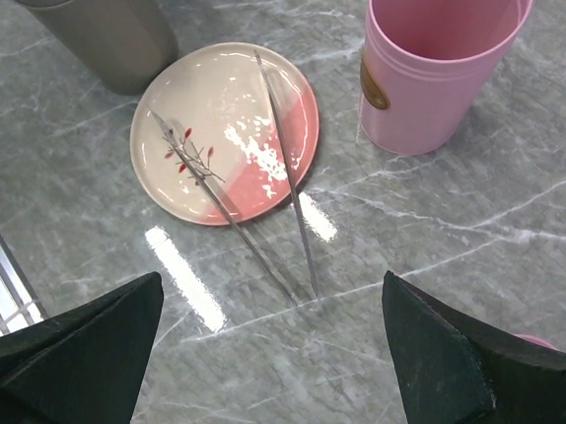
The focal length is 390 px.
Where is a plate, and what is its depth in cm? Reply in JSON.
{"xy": [211, 98], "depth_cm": 43.3}
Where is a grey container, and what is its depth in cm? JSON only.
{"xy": [123, 38], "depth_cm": 37.9}
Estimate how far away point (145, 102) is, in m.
0.437
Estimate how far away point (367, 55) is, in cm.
30.0
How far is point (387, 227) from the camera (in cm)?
38.9
